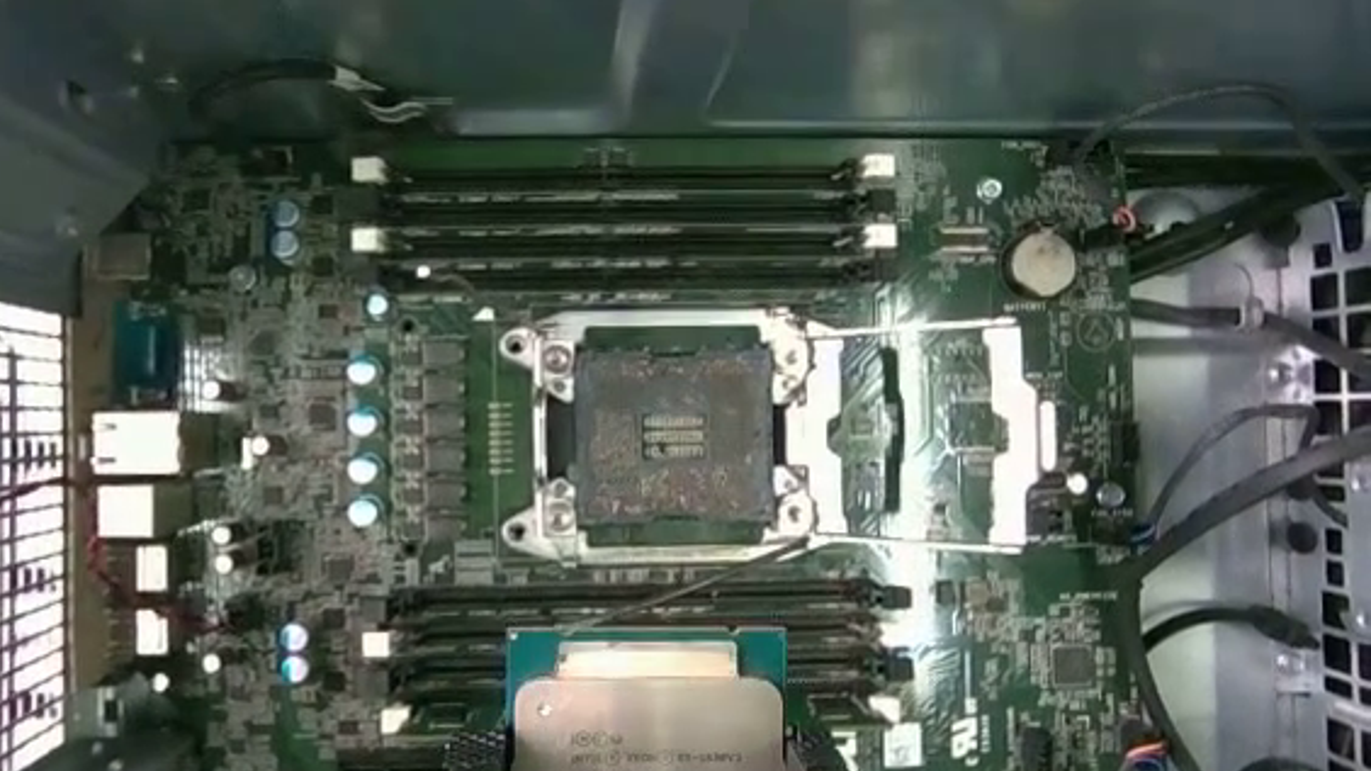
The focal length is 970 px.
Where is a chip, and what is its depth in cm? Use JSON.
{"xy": [672, 426], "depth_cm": 28.9}
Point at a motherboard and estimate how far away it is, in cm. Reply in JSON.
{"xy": [492, 390], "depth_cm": 29.0}
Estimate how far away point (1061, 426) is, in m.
0.295
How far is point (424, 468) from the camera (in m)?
0.287
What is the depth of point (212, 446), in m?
0.284
